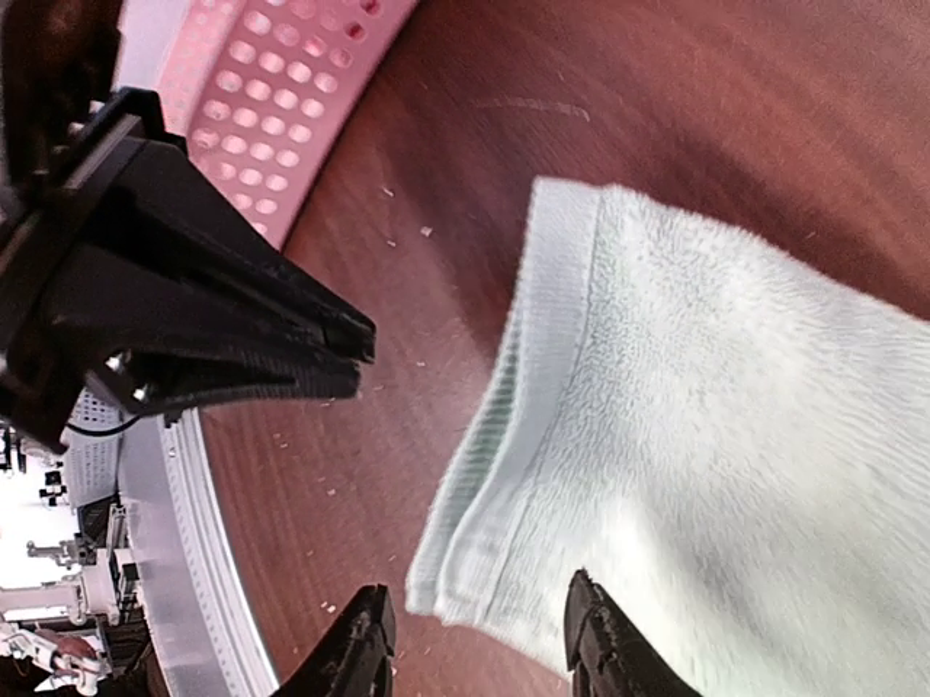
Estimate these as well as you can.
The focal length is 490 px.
If the pink basket at pixel (266, 79) were slid sideways to the nearer side edge of the photo, which edge would it reach, left or right?
a. right b. left
b
Suppose a fan blew on the towel at pixel (699, 431) from the side that faces the centre of the picture. Which way would it get pushed, right or left?
a. right b. left
a
